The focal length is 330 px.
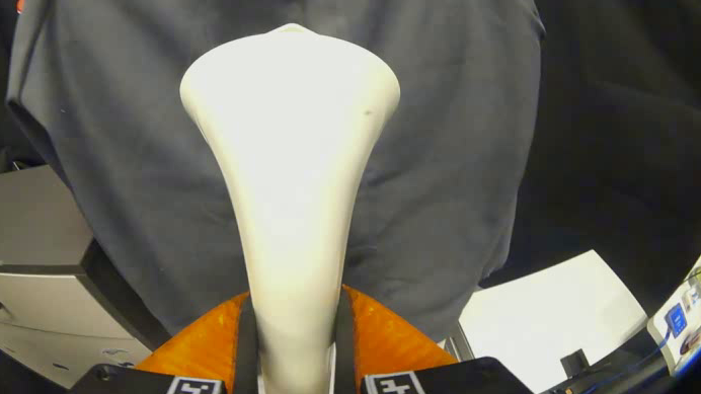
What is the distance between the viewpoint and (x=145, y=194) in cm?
24.5

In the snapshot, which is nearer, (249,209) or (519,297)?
(249,209)

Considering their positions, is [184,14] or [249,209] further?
[184,14]

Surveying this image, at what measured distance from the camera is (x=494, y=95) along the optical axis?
0.892 ft

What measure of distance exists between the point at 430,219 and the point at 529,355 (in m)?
0.60

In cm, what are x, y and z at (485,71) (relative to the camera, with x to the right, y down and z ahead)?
(12.7, -12.4, 26.3)

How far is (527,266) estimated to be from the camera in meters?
1.18

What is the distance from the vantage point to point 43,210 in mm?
323

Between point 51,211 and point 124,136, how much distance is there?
0.27 meters

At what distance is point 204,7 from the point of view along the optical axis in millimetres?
186

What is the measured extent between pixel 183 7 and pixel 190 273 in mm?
274

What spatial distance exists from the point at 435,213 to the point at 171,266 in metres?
0.27

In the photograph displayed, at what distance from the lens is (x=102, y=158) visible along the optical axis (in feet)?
0.71

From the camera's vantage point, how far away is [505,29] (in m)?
0.24

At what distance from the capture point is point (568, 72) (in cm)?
86.1

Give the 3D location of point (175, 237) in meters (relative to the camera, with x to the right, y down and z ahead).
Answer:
(-0.156, 0.046, 0.271)

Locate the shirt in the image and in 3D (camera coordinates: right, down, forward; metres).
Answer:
[430,45], at (0.071, -0.141, 0.244)

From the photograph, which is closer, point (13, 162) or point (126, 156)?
point (126, 156)
